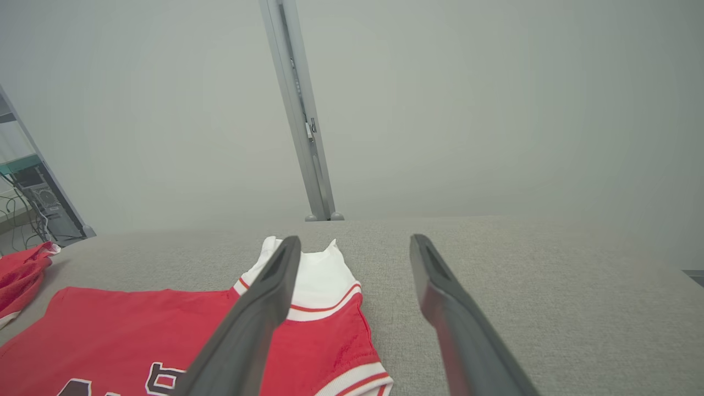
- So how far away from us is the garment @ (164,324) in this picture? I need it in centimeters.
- 28.0 cm
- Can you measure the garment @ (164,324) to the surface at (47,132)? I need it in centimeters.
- 104.3 cm
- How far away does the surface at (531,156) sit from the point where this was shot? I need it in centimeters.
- 60.6 cm
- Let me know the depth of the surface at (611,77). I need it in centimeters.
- 50.9 cm
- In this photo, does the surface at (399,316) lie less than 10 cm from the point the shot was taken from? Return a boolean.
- false
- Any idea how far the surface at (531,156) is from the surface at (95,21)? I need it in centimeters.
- 112.8 cm
